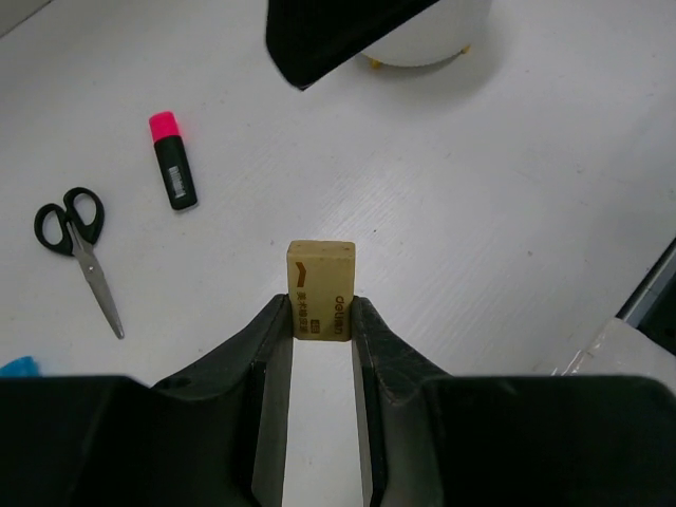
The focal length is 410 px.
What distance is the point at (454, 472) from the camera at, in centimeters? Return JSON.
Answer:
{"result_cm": 3.3}
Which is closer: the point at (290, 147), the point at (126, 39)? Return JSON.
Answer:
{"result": "point at (290, 147)"}
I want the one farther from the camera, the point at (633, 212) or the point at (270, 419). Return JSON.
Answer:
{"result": "point at (633, 212)"}
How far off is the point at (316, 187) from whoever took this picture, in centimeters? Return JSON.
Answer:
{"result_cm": 36.7}
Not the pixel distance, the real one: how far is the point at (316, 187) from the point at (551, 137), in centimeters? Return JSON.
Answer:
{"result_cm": 21.0}
